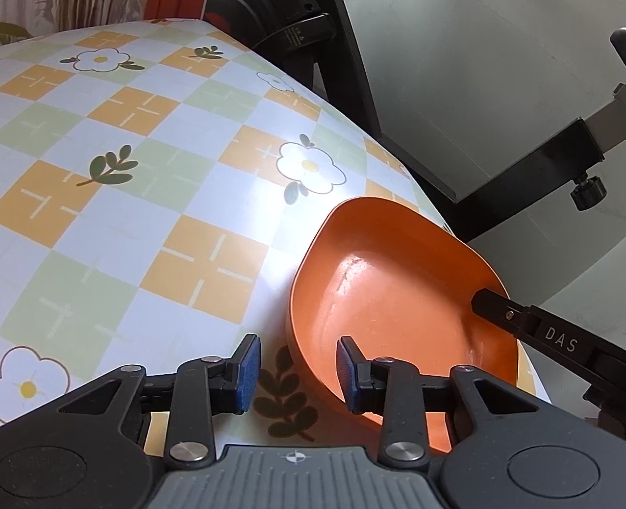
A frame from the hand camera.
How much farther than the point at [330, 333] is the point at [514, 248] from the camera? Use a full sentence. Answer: In this image, the point at [514, 248] is behind the point at [330, 333] by roughly 22.6 inches.
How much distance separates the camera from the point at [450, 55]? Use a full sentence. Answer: The z-distance from the camera to the point at [450, 55] is 26.1 inches.
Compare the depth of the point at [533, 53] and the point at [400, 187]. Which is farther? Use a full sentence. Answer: Of the point at [533, 53] and the point at [400, 187], the one farther from the camera is the point at [533, 53].
